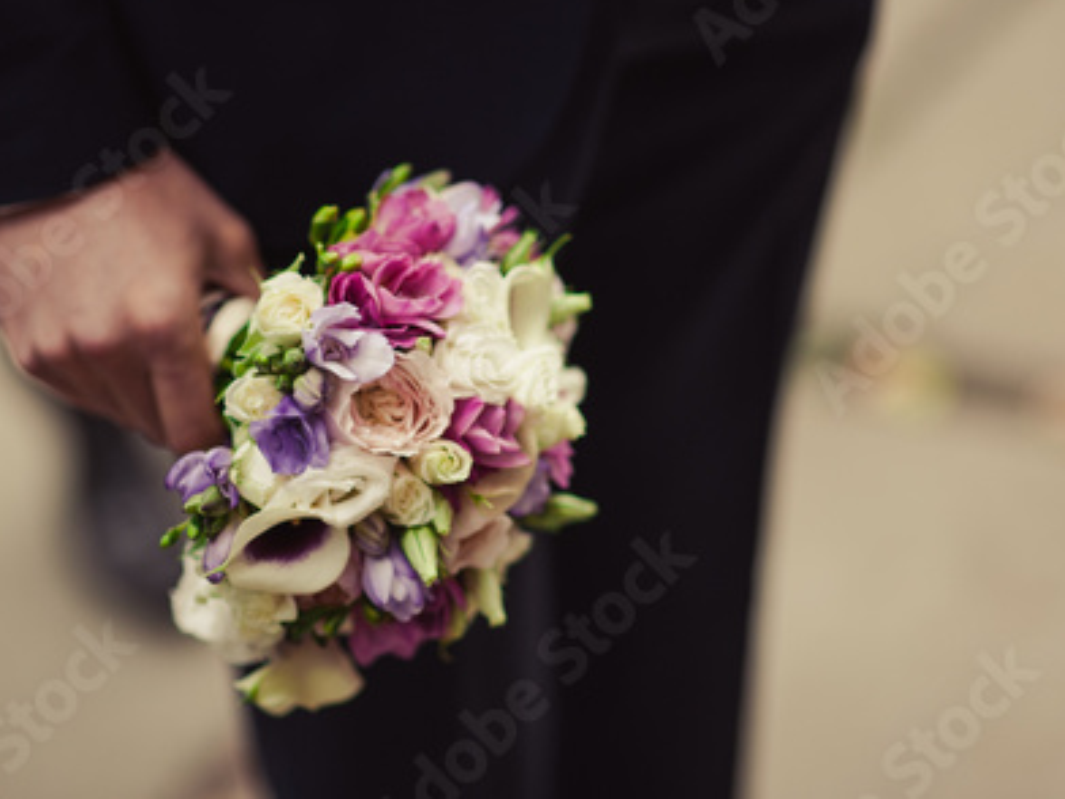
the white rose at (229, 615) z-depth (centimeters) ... 89.5
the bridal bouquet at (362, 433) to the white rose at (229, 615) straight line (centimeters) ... 10.9
